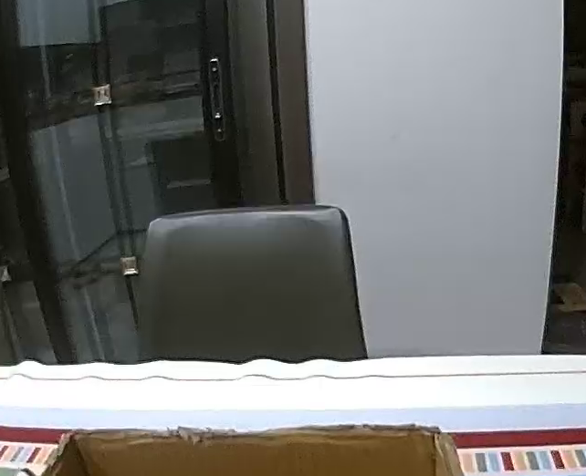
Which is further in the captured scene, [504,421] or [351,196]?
[351,196]

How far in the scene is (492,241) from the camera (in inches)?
53.28

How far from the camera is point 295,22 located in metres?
1.27

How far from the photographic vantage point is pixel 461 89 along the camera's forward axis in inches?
49.29

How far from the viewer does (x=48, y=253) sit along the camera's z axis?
67.80 inches

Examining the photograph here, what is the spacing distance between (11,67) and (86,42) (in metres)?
0.28

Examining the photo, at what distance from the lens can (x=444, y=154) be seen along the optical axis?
1.31m

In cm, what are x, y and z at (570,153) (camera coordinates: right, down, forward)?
(169.1, -59.5, 321.2)

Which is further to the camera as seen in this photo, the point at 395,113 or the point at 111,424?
the point at 395,113

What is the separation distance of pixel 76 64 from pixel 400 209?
1003 millimetres

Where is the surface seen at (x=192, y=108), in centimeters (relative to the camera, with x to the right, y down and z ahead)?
(-27.6, -35.5, 149.1)

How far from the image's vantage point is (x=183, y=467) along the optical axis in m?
0.32

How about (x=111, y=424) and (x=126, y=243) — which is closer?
(x=111, y=424)

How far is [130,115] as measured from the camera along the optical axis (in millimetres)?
1519

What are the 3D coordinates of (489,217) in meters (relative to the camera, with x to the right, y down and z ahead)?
(0.479, -0.061, 1.335)

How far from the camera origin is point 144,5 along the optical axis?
1.41m

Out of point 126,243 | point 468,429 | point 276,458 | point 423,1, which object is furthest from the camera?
point 126,243

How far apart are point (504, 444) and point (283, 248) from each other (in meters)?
0.53

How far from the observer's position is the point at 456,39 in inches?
47.94

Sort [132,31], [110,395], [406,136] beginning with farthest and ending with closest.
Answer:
1. [132,31]
2. [406,136]
3. [110,395]

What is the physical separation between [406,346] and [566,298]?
76.9cm

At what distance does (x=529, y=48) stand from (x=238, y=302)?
0.88 meters

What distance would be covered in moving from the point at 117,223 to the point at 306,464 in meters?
1.45
